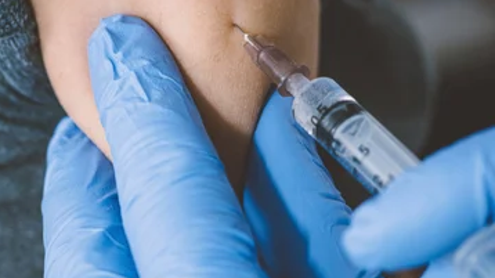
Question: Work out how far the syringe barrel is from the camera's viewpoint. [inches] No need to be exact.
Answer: 10

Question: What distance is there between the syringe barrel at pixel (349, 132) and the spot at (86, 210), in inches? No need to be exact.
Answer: 3

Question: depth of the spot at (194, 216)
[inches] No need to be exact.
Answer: 10

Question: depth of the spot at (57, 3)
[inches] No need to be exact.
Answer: 11

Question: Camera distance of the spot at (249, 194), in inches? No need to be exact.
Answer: 11

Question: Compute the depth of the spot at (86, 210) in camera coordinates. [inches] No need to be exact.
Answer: 11

